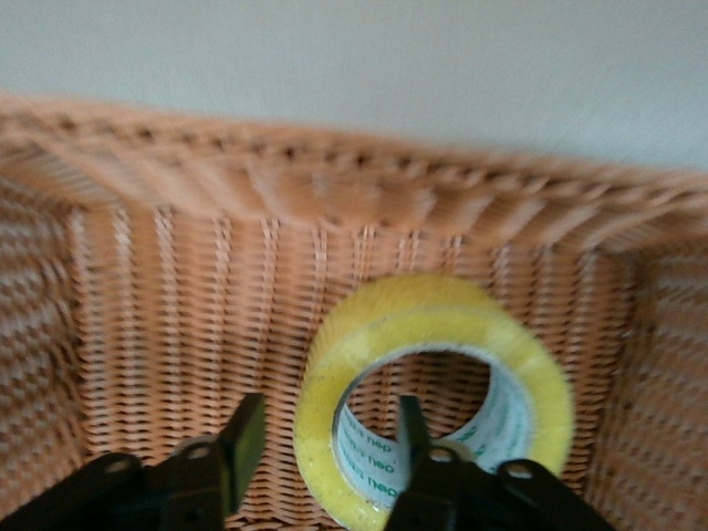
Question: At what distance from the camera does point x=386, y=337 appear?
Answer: 16.2 centimetres

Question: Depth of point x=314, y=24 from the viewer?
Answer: 18.7 centimetres

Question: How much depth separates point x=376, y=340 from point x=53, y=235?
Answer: 3.1 centimetres

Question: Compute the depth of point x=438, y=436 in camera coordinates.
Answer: 23.2 centimetres

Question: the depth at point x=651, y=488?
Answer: 20.8 centimetres

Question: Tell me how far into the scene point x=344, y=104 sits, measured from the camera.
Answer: 19.5 centimetres

